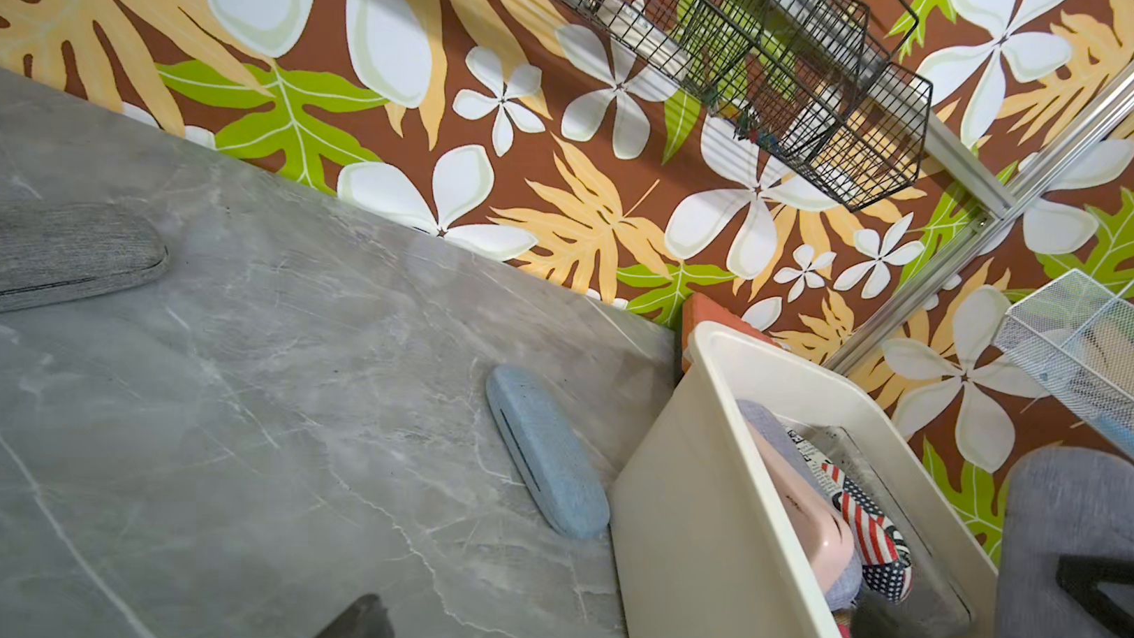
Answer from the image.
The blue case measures 2.2 inches across.
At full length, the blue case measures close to 6.1 inches.
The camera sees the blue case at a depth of 14.5 inches.
